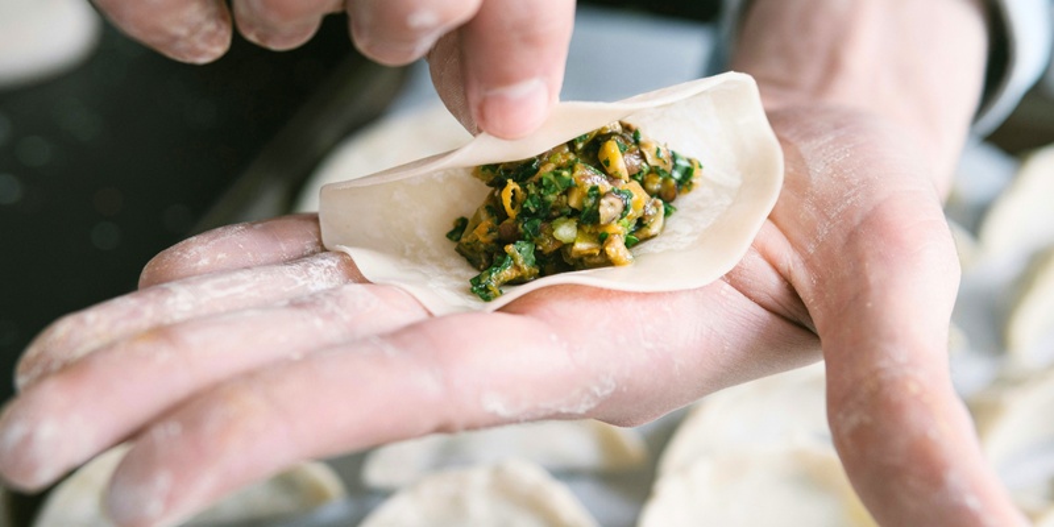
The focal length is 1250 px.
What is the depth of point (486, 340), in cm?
19.6
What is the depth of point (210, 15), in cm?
20.4
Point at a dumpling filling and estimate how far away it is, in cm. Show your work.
Location: (571, 208)
Edges: (460, 253), (692, 158)
Span in pixels = √((692 - 460)² + (253 - 158)²) = 251 px
Actual span ≈ 4.7 cm
Distance from the camera = focal length · actual span / span in pixels = 1250 · 4.7 / 251 = 23.4 cm
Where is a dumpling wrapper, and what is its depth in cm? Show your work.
Location: (663, 262)
Edges: (323, 239), (781, 160)
Span in pixels = √((781 - 323)² + (239 - 160)²) = 465 px
Actual span ≈ 9.1 cm
Distance from the camera = focal length · actual span / span in pixels = 1250 · 9.1 / 465 = 24.5 cm
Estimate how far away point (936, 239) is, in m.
0.214
